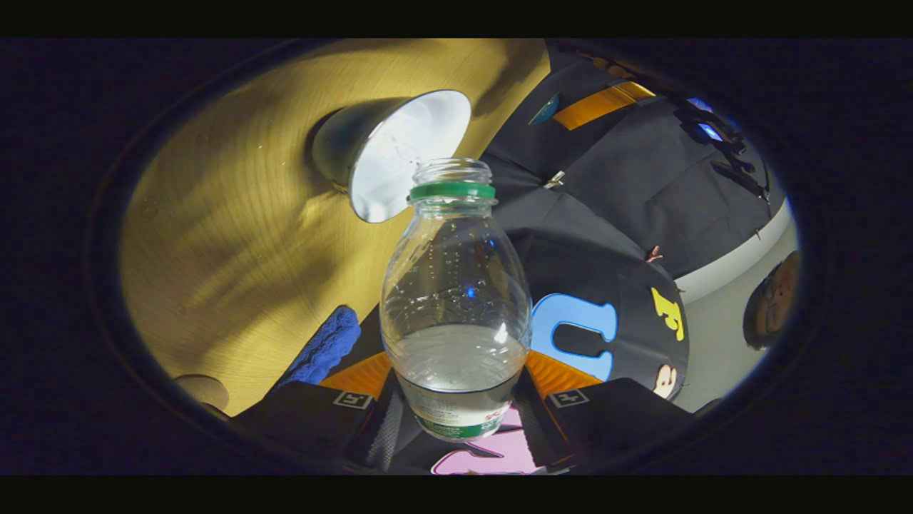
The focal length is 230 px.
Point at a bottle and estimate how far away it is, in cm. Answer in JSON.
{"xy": [454, 293], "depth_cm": 7.9}
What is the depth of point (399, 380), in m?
0.096
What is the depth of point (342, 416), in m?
0.056
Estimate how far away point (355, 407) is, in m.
0.064
